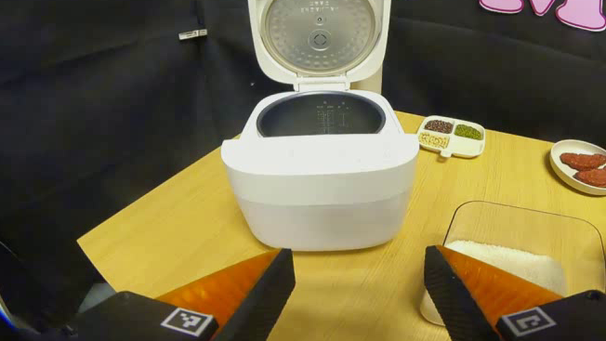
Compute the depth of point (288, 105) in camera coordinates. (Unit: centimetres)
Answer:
51.9 cm
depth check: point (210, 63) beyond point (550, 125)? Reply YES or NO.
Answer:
YES
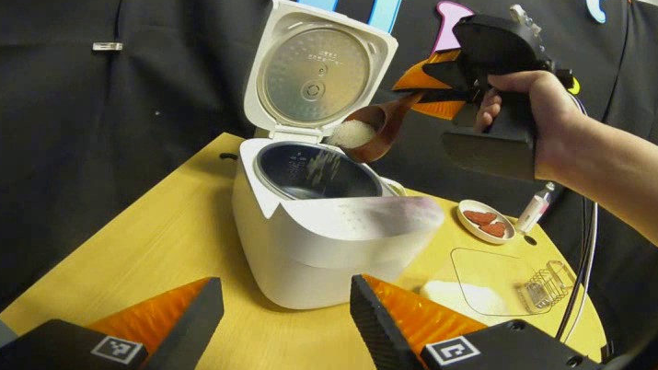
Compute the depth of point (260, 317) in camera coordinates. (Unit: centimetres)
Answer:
34.7 cm
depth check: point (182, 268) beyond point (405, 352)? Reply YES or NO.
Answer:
YES
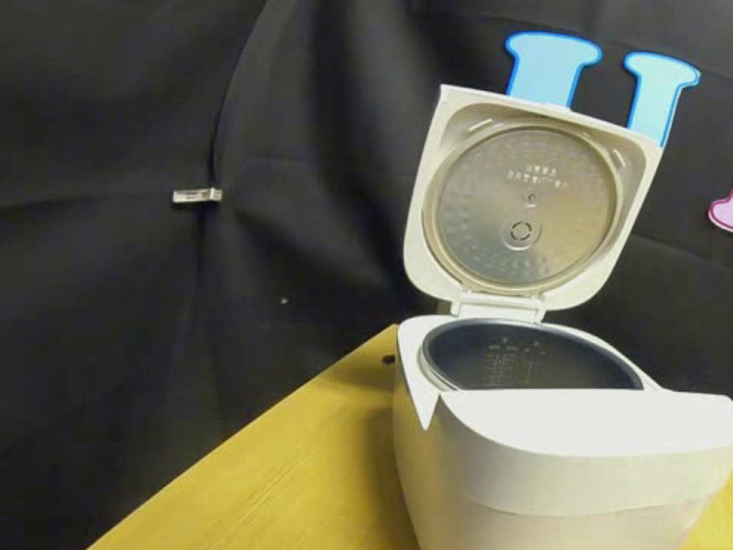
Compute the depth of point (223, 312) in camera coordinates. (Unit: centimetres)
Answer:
97.3 cm
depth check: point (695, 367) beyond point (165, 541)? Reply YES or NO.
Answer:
YES
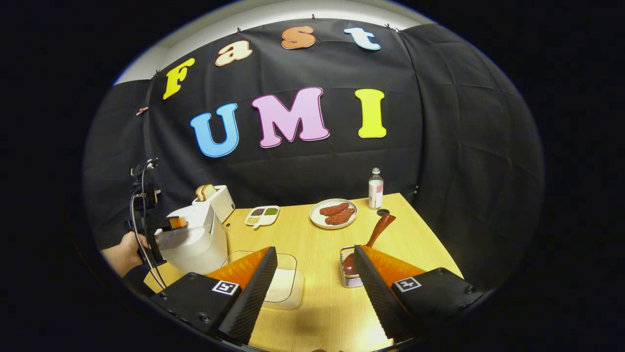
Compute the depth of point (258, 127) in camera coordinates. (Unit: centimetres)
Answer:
70.7 cm
